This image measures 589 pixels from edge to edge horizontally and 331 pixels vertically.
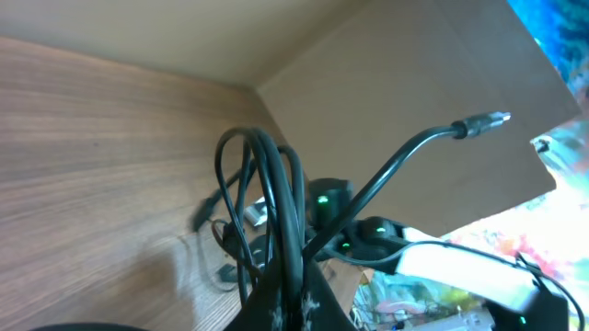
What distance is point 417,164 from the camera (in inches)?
37.29

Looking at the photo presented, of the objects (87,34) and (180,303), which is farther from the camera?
(87,34)

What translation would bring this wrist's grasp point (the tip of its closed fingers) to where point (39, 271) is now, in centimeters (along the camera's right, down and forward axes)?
(-28.3, 8.3, 23.2)

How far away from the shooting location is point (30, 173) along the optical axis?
36.8 centimetres

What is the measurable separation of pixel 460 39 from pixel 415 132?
11.46 inches

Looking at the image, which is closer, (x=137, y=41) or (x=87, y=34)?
(x=87, y=34)

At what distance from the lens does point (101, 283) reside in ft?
1.215

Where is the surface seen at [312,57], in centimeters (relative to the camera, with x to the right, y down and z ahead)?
(5.9, -37.5, 102.5)

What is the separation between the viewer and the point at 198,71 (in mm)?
797

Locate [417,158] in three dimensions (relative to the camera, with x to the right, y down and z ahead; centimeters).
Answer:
(38.7, -2.5, 94.5)

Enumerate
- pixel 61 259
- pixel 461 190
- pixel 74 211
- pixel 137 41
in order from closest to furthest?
pixel 61 259
pixel 74 211
pixel 137 41
pixel 461 190

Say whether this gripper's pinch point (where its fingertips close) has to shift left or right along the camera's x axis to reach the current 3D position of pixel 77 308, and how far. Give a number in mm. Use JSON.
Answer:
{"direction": "left", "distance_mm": 248}

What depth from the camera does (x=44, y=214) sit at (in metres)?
0.358

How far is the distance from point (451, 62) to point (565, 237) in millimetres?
1871

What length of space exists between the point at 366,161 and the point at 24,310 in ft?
2.911

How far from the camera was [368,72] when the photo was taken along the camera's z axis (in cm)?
96.6

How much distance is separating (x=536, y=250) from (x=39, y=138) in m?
2.643

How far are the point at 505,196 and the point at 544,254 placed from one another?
5.390ft

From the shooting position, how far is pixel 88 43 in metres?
0.526

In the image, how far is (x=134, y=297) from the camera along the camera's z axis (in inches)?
15.54

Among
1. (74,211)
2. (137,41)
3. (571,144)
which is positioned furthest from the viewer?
(571,144)

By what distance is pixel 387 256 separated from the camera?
0.425m

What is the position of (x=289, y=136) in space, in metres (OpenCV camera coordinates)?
(-0.021, -0.110, 1.096)

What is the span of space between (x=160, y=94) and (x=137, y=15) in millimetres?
167

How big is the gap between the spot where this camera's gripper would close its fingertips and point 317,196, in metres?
0.352

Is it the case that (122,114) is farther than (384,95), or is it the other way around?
(384,95)

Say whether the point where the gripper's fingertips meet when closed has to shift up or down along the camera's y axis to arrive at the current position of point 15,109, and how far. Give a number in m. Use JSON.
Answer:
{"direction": "up", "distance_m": 0.109}
